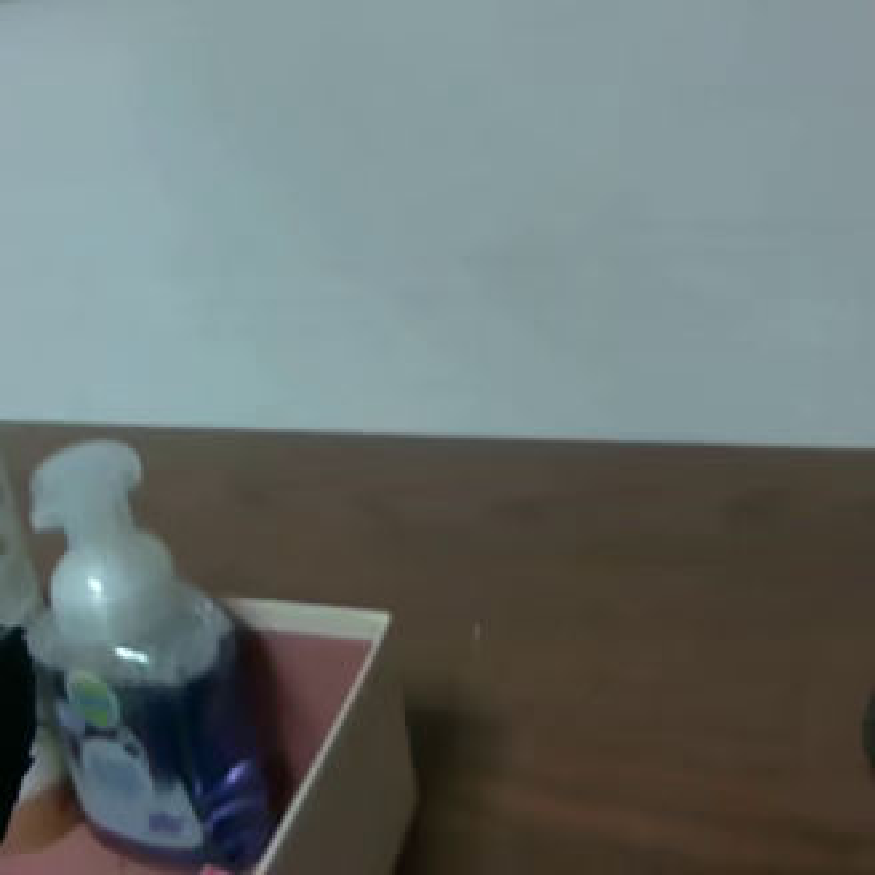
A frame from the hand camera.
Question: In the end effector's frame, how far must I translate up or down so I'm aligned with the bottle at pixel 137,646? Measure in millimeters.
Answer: Move the gripper 122 mm down.

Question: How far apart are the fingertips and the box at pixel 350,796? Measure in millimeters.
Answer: My estimate: 209 mm.

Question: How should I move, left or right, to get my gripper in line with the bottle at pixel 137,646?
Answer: Left, no doubt.

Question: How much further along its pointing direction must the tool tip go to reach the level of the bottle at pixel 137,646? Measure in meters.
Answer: 0.149 m from the fingertips.

